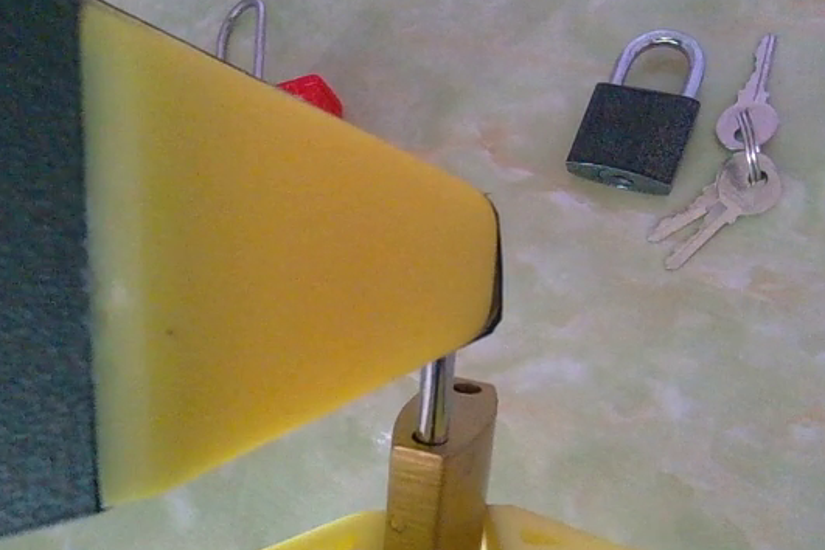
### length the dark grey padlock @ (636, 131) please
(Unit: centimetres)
Roughly 5.4 cm at its longest.

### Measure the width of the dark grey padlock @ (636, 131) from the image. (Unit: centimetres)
It measures about 3.2 cm.

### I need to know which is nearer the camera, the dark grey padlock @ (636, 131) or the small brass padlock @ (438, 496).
Going with the small brass padlock.

